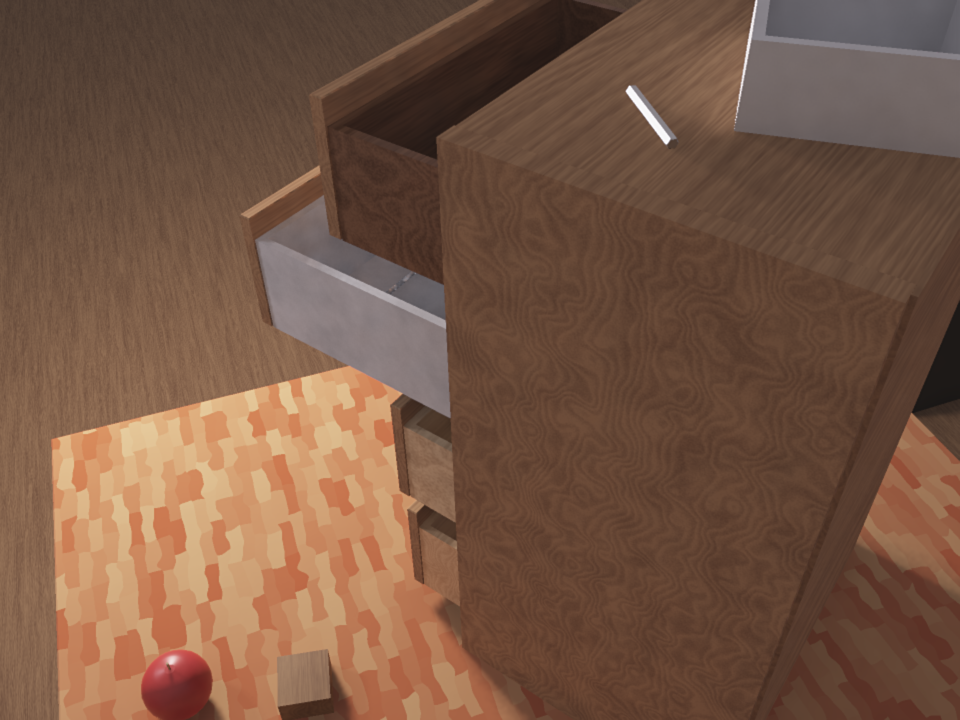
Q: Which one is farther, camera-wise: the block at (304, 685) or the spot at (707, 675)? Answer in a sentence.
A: The block at (304, 685) is deeper.
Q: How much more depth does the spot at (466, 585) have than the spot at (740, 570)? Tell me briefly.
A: About 25.3 centimeters.
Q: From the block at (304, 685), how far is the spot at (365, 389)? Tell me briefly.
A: Roughly 44.6 centimeters in a straight line.
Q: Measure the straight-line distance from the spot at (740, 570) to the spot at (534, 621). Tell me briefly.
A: Roughly 26.6 centimeters in a straight line.
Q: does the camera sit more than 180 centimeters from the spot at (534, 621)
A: no
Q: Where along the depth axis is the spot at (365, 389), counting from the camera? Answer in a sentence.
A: It's roughly 125.7 centimeters from the lens.
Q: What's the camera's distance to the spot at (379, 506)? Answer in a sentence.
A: I'd say 110.9 centimeters.
